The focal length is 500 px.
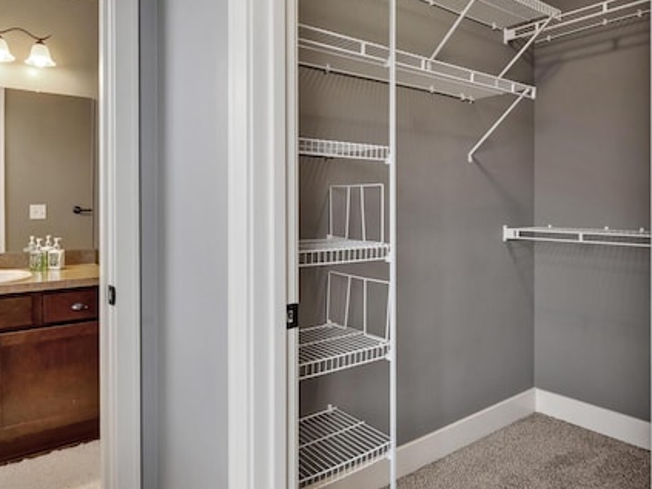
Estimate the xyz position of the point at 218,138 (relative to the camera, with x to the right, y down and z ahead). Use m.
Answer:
(-0.28, -0.27, 1.25)

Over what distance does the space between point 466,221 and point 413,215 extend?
0.41 metres

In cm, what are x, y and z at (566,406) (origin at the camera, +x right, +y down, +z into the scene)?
(132, 89, 305)

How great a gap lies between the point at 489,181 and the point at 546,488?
1445 mm

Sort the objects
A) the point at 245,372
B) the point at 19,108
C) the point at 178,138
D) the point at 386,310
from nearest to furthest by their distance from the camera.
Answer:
the point at 245,372
the point at 178,138
the point at 386,310
the point at 19,108

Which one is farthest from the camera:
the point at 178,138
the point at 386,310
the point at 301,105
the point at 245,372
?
the point at 386,310

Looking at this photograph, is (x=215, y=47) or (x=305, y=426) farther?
(x=305, y=426)

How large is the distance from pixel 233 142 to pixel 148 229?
21.3 inches

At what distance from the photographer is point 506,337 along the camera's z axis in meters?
2.94

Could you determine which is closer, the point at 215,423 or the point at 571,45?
the point at 215,423

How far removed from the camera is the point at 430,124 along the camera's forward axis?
2444 millimetres

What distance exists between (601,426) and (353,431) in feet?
5.32

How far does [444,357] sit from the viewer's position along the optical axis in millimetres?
2572

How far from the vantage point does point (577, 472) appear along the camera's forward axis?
2509mm

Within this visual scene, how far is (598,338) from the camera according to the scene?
2.91m

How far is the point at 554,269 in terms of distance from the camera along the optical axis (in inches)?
120

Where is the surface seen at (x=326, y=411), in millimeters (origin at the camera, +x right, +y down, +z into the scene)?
(-9, 643, 2012)

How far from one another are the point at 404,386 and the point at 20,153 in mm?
2522

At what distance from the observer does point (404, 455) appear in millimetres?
2368

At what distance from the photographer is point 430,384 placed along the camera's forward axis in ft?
8.21

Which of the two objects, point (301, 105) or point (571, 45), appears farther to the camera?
point (571, 45)

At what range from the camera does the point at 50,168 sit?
2910 mm

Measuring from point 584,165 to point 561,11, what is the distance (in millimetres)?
868
